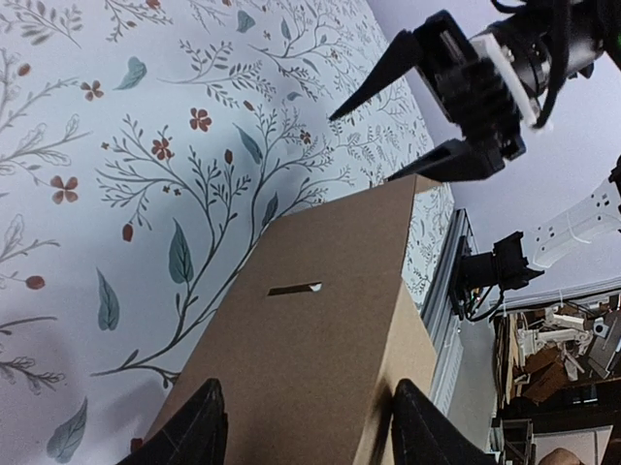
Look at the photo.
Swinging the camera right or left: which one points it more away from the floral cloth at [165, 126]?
right
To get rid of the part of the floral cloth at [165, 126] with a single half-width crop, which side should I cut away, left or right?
left
